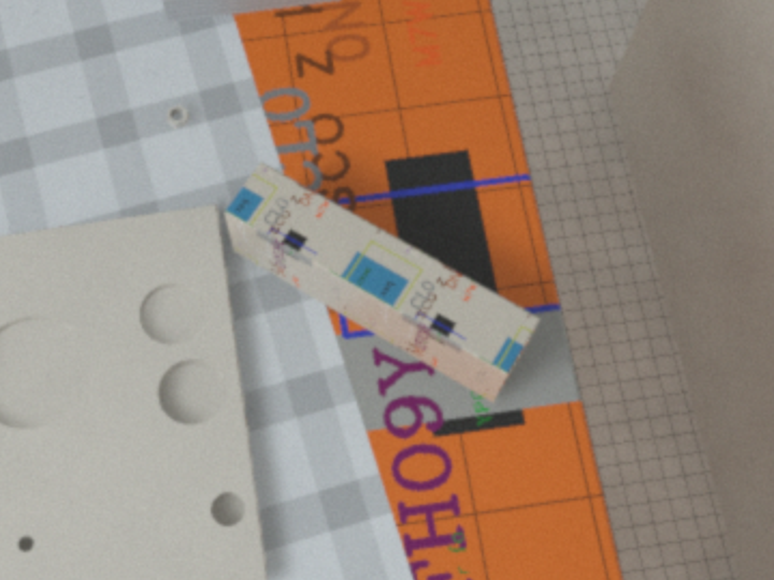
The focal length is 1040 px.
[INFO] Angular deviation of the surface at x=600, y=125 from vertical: 90°
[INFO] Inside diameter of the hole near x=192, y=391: 3.0 cm
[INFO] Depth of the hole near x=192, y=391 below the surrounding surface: 0.8 cm
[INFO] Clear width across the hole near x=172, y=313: 3.0 cm
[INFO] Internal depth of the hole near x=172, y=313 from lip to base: 0.5 cm
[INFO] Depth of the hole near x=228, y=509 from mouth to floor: 1.0 cm
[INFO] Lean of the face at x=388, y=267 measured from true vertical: 90°
